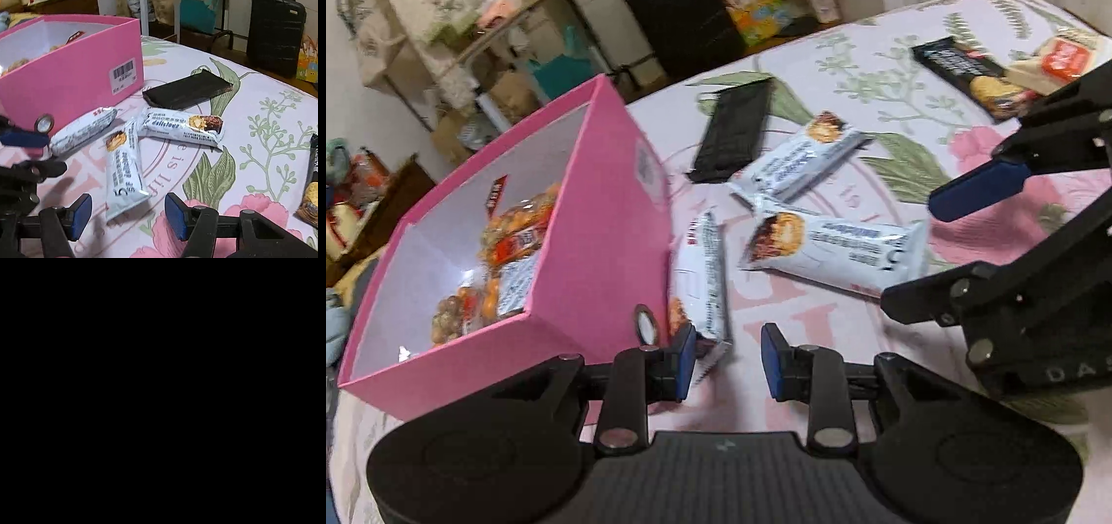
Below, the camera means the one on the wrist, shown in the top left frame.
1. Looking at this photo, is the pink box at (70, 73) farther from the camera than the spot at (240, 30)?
nope
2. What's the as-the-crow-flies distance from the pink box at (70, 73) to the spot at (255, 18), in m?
1.41 m
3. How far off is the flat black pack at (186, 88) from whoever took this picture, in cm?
32 cm
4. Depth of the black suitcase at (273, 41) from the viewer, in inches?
49 in
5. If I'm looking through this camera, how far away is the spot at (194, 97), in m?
0.31 m
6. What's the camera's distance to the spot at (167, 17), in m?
1.47 m
